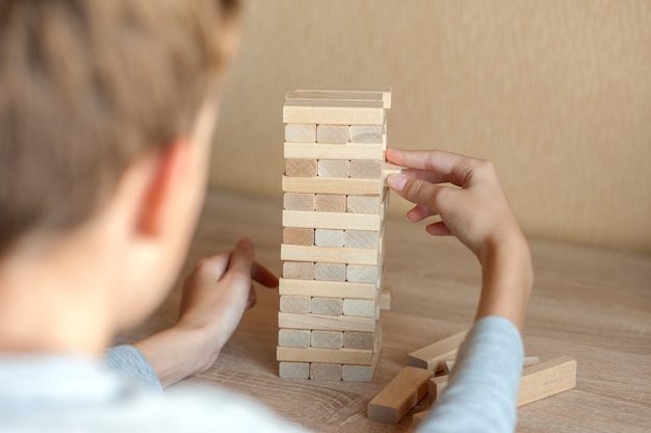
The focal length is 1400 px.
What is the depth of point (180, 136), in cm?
75.9
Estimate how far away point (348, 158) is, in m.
1.071
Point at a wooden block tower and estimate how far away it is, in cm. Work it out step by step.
Position in the image: (333, 233)
Endpoints: (327, 379), (337, 90)
Size in pixels = √((337 − 327)² + (379 − 90)²) = 289 px
Physical size ≈ 22.5 cm
Distance = focal length × physical size / size in pixels = 1400 × 22.5 / 289 = 109.0 cm
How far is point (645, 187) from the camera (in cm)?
142.4
